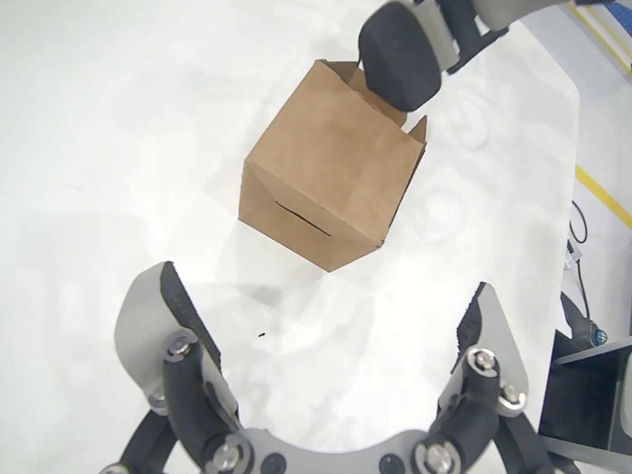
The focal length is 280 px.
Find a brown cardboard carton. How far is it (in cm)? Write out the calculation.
Pixel: (325, 180)
Edge pixels: (269, 125), (400, 201)
Size in the image = sqrt((400 - 269)**2 + (201 - 125)**2) = 151 px
Physical size ~ 8.0 cm
Depth = focal length * physical size / size in the image = 280 * 8.0 / 151 = 14.8 cm
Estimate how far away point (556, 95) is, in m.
0.427
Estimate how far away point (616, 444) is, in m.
0.510
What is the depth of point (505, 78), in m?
0.371
